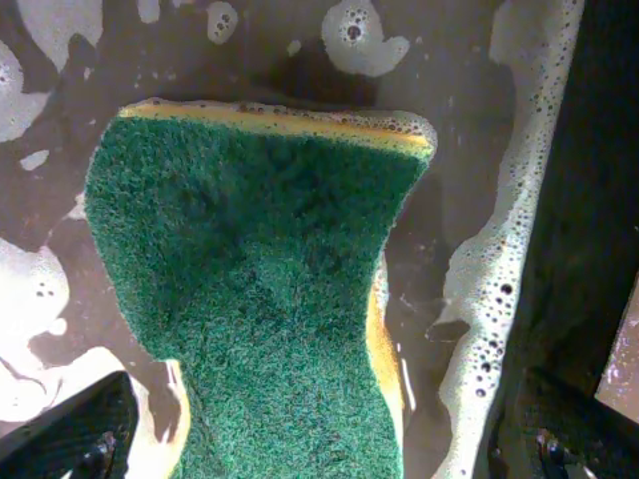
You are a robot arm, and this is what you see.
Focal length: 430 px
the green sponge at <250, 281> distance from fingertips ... 3.0 centimeters
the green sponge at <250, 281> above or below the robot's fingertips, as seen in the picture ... above
